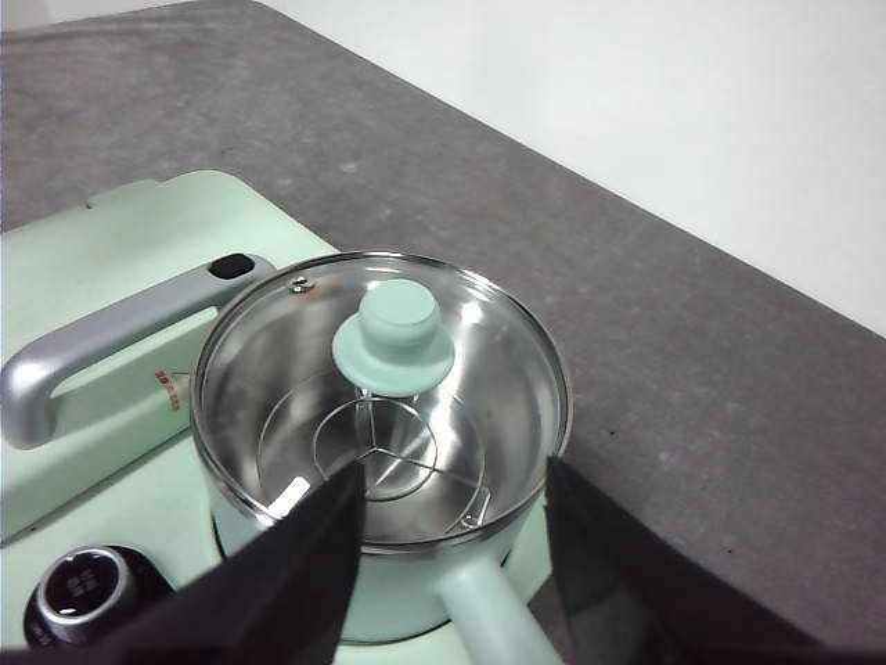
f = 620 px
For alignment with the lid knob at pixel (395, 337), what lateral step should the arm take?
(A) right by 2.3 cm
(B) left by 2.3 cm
(B)
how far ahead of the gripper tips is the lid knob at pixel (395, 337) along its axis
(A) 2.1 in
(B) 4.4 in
(B)
